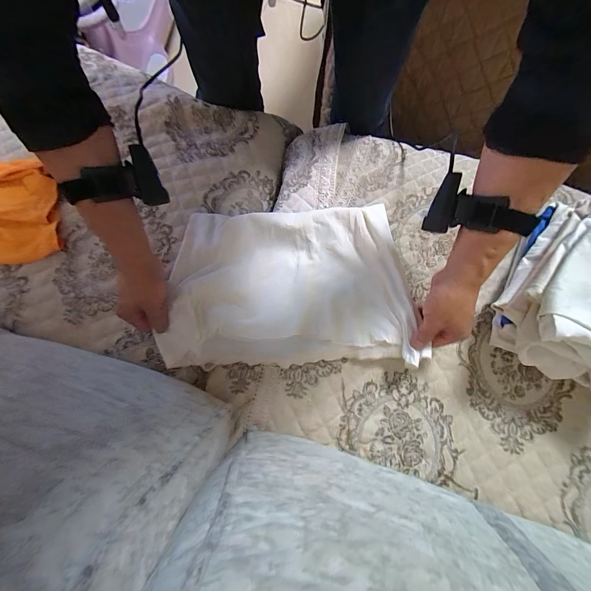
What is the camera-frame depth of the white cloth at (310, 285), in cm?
42.6
